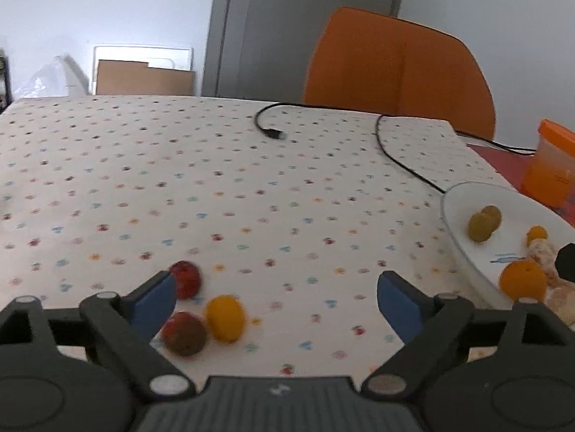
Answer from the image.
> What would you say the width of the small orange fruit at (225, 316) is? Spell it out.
Two centimetres
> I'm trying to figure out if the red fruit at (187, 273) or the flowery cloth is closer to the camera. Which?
The red fruit
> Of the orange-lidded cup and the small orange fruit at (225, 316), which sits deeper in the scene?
The orange-lidded cup
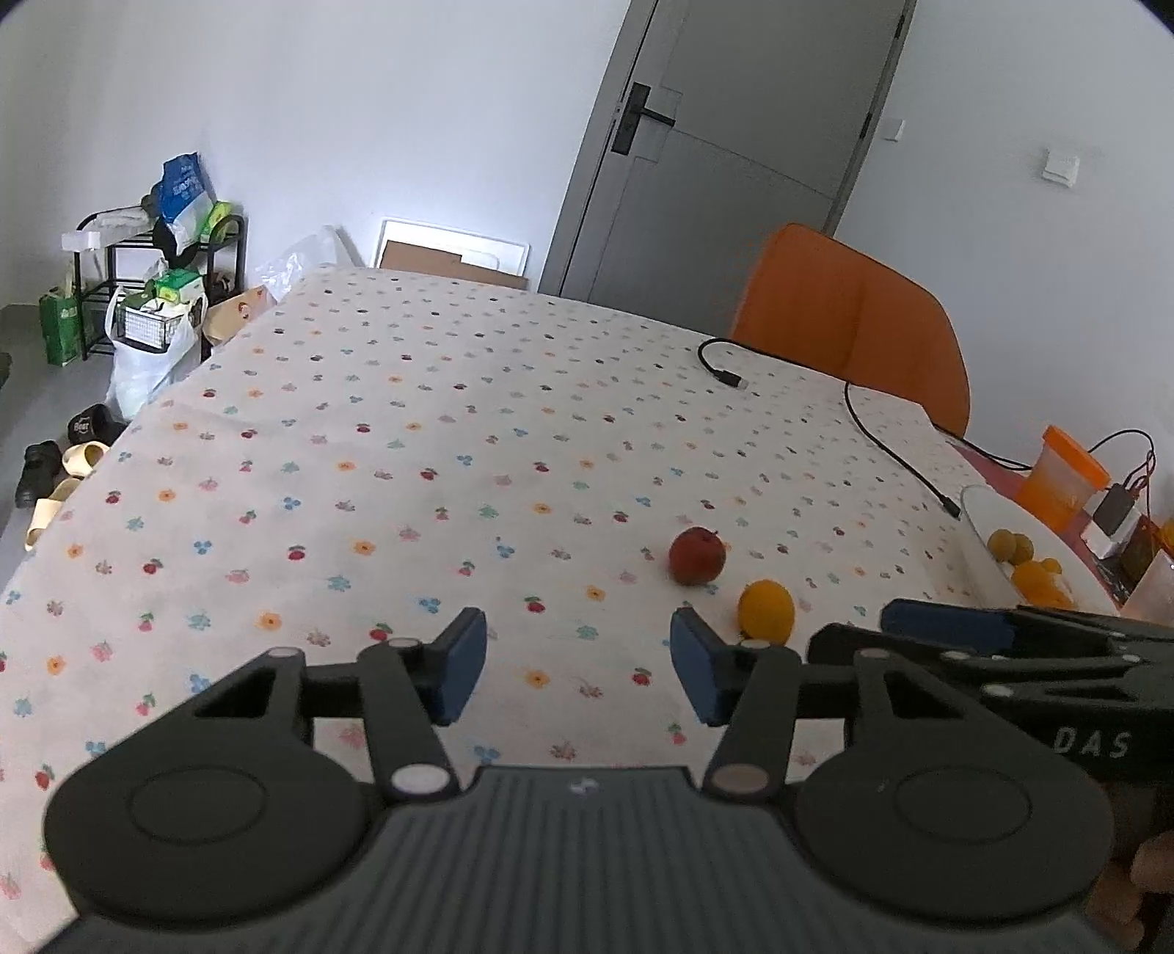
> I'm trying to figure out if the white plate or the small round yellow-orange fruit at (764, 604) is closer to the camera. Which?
The small round yellow-orange fruit
